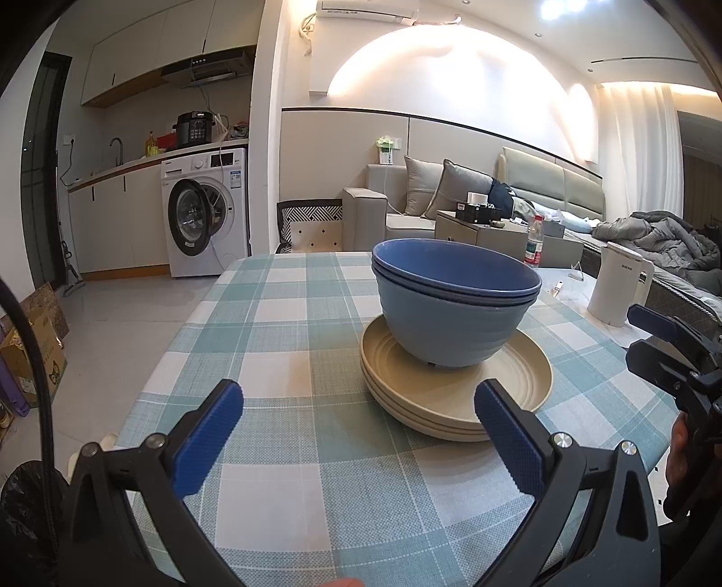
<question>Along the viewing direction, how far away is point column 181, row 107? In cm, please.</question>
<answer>144.4</answer>
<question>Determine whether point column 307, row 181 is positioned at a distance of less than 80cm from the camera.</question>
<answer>no</answer>
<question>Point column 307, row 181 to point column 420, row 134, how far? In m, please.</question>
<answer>0.990</answer>
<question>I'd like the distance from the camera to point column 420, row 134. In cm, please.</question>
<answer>191.1</answer>
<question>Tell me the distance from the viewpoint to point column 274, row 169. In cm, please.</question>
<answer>165.9</answer>
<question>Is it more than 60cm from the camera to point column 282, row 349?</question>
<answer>no</answer>
